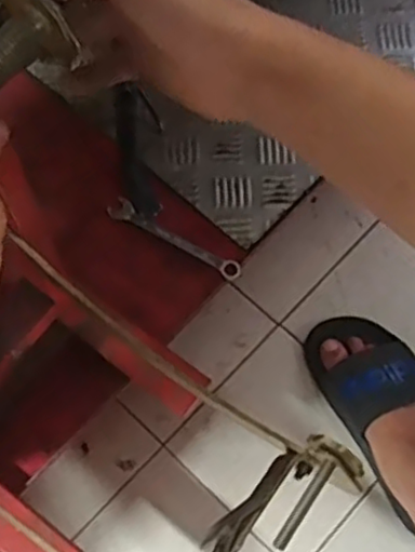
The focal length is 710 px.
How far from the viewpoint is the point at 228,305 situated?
2.822 feet

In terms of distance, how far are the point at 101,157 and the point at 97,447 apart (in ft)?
1.073

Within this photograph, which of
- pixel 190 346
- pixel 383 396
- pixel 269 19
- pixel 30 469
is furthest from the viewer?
pixel 190 346

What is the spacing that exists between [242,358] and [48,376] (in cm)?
27.5

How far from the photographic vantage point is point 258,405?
808 mm

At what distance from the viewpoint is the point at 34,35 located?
13.86 inches

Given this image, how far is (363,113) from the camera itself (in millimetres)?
294

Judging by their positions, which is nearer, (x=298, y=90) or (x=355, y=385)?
(x=298, y=90)

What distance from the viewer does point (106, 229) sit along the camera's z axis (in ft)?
2.303

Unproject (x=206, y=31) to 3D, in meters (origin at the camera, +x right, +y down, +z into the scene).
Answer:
(0.000, -0.102, 0.296)

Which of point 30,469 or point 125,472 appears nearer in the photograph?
point 30,469

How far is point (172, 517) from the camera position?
769mm

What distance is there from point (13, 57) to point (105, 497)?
552 millimetres

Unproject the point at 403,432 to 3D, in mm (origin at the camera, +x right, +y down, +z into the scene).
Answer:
(198, 159, 725)

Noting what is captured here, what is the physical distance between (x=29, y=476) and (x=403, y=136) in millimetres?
468

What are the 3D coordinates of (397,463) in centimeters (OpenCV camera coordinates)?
(18.9, 18.8, 71.4)

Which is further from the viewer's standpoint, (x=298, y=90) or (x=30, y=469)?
(x=30, y=469)

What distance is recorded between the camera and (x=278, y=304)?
0.868 meters

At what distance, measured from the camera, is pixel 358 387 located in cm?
77.9

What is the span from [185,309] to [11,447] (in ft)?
0.665

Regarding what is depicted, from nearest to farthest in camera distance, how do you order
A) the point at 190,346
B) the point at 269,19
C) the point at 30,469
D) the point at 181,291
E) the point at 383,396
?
1. the point at 269,19
2. the point at 30,469
3. the point at 181,291
4. the point at 383,396
5. the point at 190,346

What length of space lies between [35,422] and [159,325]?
0.480ft

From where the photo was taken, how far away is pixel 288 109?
30.9 centimetres
